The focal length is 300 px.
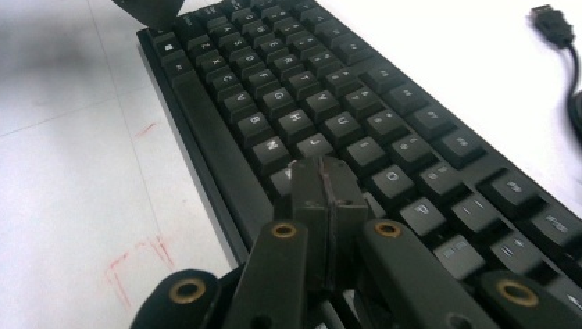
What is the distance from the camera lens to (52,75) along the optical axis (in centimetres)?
21.1

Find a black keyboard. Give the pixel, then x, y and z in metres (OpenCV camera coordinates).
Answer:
(309,88), at (0.010, -0.042, 0.166)

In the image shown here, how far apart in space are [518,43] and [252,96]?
19.9 cm

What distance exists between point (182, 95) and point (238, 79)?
1.32 inches

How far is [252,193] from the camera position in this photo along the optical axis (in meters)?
0.133

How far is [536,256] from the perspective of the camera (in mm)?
110

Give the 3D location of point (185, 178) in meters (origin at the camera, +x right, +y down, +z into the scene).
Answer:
(-0.056, 0.007, 0.160)

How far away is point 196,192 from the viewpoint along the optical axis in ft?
0.509

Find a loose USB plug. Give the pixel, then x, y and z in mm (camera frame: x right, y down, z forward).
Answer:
(550, 15), at (191, -109, 222)

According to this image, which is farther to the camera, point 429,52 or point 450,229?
point 429,52

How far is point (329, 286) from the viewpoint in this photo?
0.258 ft

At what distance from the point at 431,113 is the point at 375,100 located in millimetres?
28

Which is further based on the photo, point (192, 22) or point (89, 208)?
point (192, 22)

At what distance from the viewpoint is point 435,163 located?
0.136m

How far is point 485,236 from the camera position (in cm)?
11.8

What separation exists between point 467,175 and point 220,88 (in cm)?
13.3

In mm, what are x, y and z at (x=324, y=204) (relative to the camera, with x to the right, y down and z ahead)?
(8, 10, 77)

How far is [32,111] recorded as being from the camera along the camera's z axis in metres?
0.191

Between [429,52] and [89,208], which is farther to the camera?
[429,52]
